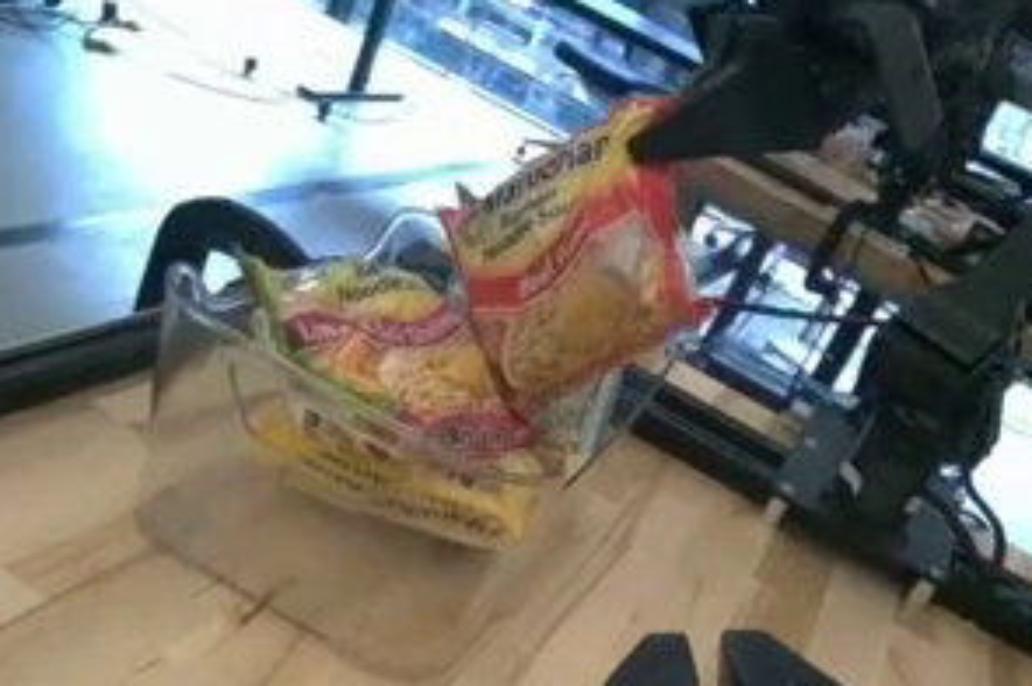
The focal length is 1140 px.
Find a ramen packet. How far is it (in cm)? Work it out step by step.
Position in the image: (564, 236)
Endpoints: (471, 310), (674, 208)
Size in pixels = √((674 − 471)² + (310 − 208)²) = 227 px
Real size ≈ 9.5 cm
Depth = focal length × real size / size in pixels = 1140 × 9.5 / 227 = 47.7 cm
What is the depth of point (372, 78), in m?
4.904
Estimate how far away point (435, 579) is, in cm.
43.9
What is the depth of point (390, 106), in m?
4.910
